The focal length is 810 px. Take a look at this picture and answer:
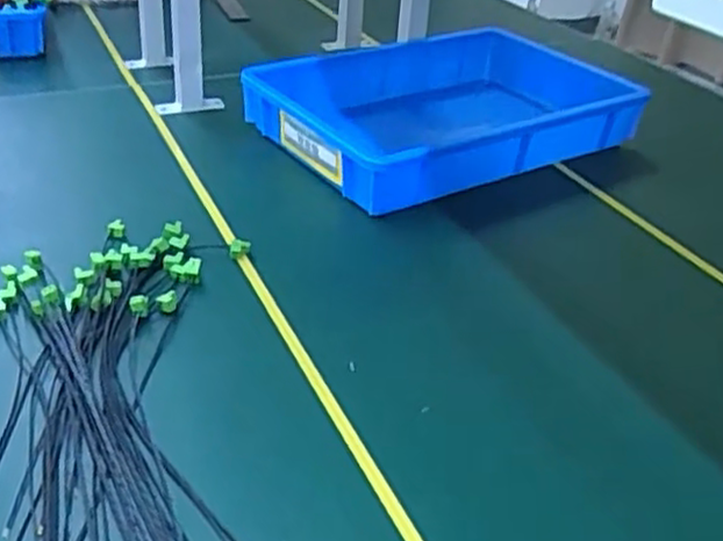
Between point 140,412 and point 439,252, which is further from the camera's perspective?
point 439,252

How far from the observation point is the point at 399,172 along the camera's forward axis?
0.815m

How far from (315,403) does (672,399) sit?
328mm

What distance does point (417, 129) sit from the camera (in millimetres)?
1100

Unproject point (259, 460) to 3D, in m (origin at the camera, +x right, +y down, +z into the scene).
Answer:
(-0.070, 0.128, 0.558)

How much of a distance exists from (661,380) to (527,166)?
0.301 metres

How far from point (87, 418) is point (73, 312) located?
127mm

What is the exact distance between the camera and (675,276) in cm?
82.5

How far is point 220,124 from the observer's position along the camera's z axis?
1.018 metres

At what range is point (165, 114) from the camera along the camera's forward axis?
1016 millimetres

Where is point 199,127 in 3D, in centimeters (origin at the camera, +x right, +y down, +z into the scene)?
(-20.8, -18.4, 102.4)

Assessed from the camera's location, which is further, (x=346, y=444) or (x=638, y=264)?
(x=638, y=264)

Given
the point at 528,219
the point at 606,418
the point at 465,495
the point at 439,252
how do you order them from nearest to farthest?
the point at 465,495 < the point at 606,418 < the point at 439,252 < the point at 528,219

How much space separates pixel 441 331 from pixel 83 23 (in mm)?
863

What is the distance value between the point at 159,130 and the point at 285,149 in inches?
6.41

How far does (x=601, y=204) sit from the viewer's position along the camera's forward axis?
91.6cm

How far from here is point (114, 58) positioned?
3.683 feet

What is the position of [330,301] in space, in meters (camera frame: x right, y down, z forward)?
(-0.028, 0.027, 0.729)

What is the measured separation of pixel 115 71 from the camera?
1093mm

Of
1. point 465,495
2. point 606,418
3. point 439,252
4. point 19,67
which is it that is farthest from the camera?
point 19,67

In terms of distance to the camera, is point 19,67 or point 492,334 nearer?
point 492,334

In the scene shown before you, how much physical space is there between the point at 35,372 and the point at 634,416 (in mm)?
457

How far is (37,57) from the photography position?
1093mm
